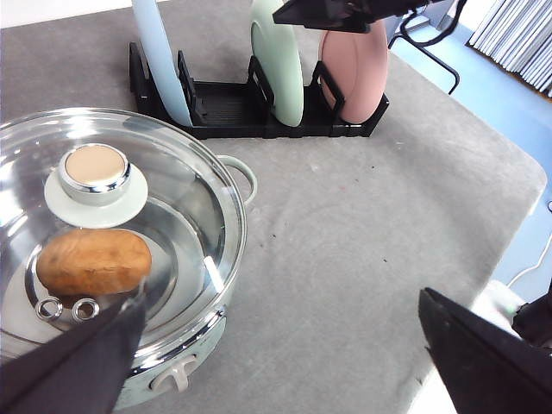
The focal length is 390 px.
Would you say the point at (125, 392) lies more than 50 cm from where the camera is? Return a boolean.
false
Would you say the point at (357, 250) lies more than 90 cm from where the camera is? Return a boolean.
false
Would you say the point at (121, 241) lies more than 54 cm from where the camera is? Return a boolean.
false
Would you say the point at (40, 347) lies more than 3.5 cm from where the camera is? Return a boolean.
true
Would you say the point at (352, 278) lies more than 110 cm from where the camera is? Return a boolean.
false
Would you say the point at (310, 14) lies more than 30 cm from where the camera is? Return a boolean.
true
